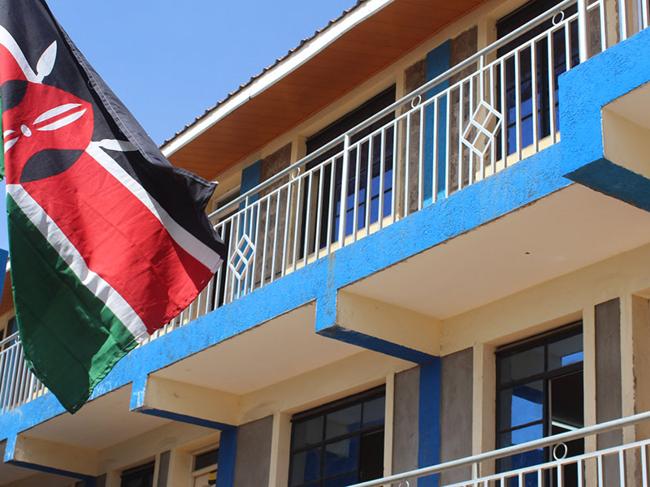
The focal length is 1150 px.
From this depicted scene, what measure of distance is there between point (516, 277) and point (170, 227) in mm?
3199

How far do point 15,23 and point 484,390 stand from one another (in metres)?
4.59

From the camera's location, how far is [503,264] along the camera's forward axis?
28.8ft

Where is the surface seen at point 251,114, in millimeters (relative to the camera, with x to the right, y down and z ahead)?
(-819, -1443, 12806)

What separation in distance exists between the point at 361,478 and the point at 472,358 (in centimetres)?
170

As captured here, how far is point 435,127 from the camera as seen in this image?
908cm

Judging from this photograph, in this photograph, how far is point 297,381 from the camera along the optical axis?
11294 millimetres

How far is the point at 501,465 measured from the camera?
29.7 feet

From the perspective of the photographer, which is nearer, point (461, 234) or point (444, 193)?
point (461, 234)

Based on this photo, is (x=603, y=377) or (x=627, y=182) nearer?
(x=627, y=182)

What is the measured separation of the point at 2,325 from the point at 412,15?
10.6 meters

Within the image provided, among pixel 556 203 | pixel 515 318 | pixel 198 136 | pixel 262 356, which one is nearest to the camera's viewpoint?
pixel 556 203

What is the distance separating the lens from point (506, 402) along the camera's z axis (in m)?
9.21

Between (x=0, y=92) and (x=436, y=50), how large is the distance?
18.0 ft

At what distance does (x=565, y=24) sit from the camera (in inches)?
308

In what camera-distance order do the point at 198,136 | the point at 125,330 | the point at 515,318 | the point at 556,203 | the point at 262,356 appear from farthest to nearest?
the point at 198,136 → the point at 262,356 → the point at 515,318 → the point at 556,203 → the point at 125,330

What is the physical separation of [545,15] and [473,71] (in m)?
2.57

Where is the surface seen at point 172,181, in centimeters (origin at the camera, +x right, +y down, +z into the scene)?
(-93, -38, 701)

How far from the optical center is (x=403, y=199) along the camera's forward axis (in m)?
11.2

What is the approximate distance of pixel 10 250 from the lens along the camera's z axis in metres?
6.51

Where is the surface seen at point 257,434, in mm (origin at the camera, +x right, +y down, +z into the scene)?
(-676, 1928, 11590)

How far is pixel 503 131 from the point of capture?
323 inches

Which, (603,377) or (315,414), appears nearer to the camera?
(603,377)
